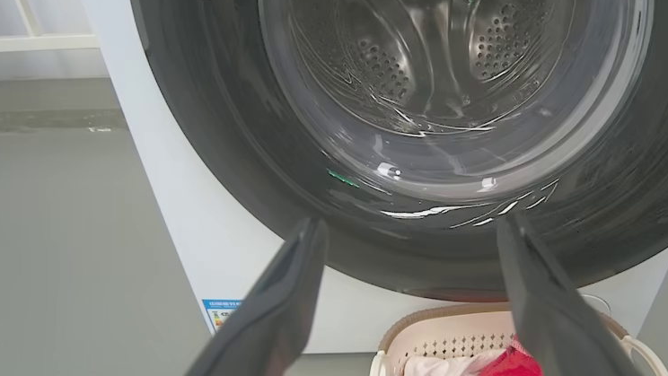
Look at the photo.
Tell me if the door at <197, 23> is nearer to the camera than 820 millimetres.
Yep
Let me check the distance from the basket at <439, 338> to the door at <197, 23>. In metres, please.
About 0.420 metres
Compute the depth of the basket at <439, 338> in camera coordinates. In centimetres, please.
About 52.4 centimetres
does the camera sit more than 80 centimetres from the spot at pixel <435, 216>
Nope
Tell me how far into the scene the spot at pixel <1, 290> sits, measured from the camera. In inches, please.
About 32.5 inches
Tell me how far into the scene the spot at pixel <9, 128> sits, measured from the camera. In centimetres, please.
About 130.8 centimetres
